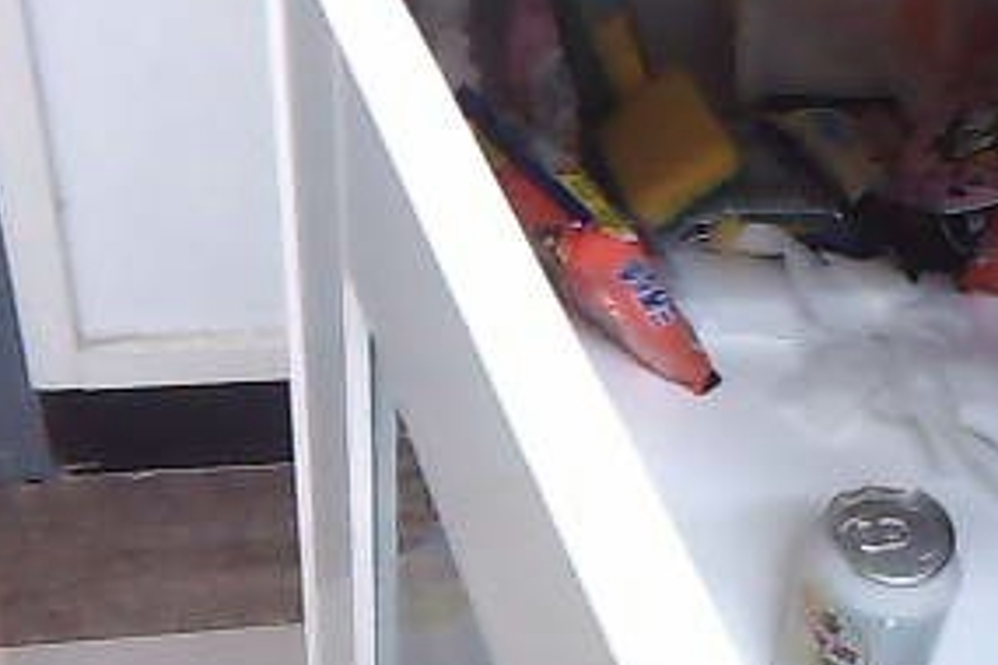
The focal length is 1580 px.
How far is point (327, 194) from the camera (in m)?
0.43
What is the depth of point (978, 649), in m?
0.77
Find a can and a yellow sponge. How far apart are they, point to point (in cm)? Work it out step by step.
Can: pixel (877, 572), depth ≈ 65.7 cm
Yellow sponge: pixel (667, 145), depth ≈ 99.2 cm
Offset in the image plane ≈ 22.2 cm
Depth offset = 99.2 - 65.7 = 33.5 cm
Distance = √(offset in the image plane² + depth offset²) = √(22.2² + 33.5²) = 40.2 cm
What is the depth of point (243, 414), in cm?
151.8
